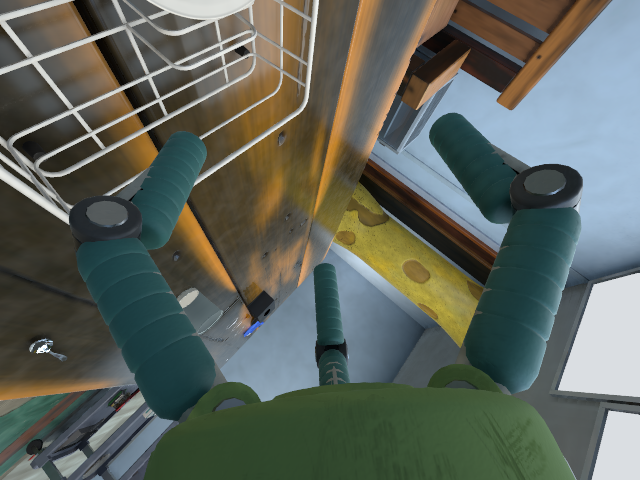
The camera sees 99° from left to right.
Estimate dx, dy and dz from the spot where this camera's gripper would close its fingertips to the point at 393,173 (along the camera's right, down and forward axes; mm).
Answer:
(941, -830, 3353)

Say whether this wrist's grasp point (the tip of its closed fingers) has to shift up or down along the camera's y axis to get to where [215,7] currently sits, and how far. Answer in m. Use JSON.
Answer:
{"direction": "up", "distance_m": 0.167}

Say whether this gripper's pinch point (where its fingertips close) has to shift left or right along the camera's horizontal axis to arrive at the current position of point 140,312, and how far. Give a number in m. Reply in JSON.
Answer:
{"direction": "left", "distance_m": 0.037}

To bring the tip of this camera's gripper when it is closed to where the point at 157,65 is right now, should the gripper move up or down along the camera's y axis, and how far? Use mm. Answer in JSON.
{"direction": "up", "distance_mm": 189}

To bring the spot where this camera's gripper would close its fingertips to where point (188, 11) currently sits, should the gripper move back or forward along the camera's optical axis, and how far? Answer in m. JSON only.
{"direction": "forward", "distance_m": 0.077}

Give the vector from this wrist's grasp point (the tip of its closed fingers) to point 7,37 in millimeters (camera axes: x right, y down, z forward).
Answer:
(-258, -145, 96)

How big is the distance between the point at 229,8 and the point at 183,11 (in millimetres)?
43

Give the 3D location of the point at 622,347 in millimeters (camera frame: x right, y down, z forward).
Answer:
(2209, 785, 1986)

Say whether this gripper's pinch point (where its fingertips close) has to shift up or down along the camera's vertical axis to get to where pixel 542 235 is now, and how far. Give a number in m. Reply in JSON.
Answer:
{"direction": "down", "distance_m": 0.020}

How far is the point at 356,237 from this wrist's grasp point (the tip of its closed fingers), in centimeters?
331.0

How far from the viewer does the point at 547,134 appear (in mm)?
2165

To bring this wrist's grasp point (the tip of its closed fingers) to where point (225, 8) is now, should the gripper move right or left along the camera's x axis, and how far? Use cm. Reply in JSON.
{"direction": "left", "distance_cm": 7.9}

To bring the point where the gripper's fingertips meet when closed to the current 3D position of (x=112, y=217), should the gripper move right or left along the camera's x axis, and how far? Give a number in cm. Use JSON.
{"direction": "left", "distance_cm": 4.9}

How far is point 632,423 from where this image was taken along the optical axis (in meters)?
1.618

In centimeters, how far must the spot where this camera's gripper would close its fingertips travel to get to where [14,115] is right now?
33.2

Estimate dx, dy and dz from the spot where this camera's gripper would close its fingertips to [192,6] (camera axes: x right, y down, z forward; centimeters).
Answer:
(-9.7, -15.6, 7.8)

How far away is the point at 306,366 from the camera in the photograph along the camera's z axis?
5114 mm

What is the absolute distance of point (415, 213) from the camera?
11.827 ft
